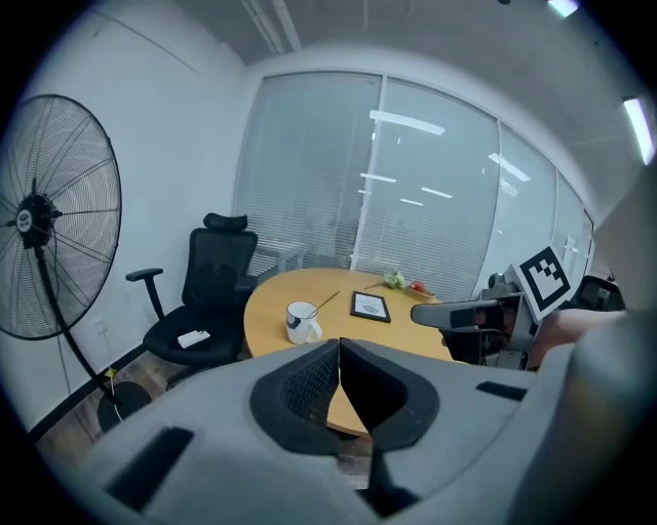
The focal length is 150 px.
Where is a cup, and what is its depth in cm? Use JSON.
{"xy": [301, 321], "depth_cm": 33.8}
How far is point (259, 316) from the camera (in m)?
0.44
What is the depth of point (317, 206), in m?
1.06
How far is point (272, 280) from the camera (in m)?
0.70
